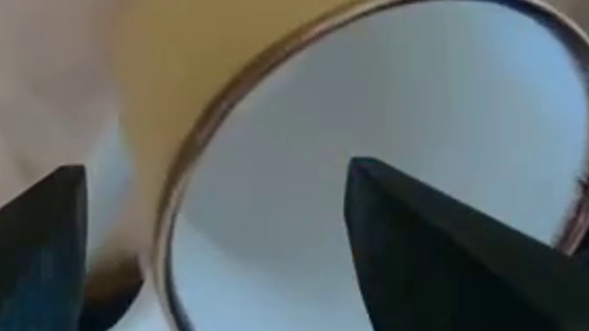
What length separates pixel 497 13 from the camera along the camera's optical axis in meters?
0.127

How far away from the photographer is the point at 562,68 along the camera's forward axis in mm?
139

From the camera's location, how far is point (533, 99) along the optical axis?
0.141 m

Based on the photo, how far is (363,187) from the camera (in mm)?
105

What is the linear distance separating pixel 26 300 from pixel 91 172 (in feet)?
0.595

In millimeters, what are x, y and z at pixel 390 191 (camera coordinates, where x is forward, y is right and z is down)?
(99, 13, 3)

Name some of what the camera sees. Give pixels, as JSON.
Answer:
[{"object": "cream mug", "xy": [319, 130]}]

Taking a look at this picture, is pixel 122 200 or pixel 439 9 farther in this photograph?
pixel 122 200

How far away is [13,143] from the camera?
0.735 feet

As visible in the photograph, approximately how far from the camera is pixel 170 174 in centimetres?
11.1

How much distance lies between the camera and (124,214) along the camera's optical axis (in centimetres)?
25.3

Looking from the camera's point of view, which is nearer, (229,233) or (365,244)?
(365,244)

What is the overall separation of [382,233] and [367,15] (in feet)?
0.122

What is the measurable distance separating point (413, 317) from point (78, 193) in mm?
46

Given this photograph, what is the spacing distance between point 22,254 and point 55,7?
0.156 m

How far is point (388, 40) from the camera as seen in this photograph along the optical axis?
125 mm

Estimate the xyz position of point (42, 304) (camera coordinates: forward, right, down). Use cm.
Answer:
(7.3, -2.7, 1.5)
